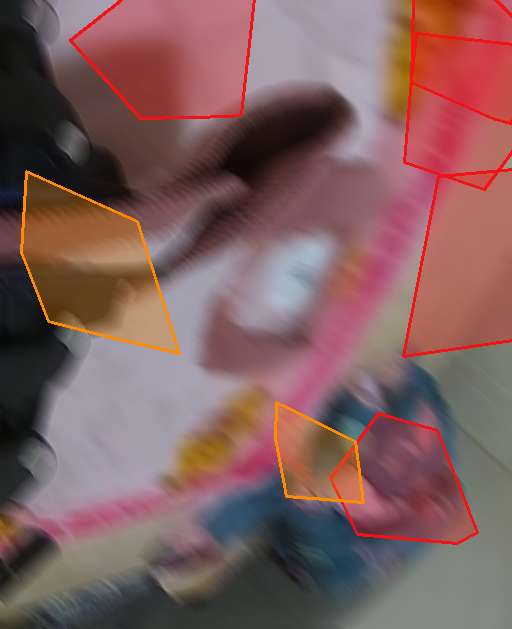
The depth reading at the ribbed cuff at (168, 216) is 92 millimetres.
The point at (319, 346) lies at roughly 574 millimetres from the camera.
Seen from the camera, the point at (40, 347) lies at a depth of 69 millimetres.
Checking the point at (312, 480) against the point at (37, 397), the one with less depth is the point at (37, 397).
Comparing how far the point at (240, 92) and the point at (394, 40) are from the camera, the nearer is the point at (240, 92).
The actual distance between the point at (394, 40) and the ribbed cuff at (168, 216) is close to 301 millimetres.
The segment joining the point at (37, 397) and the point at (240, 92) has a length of 195 millimetres.
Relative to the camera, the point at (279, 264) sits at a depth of 343 millimetres.
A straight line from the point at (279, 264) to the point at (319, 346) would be 257 millimetres long.
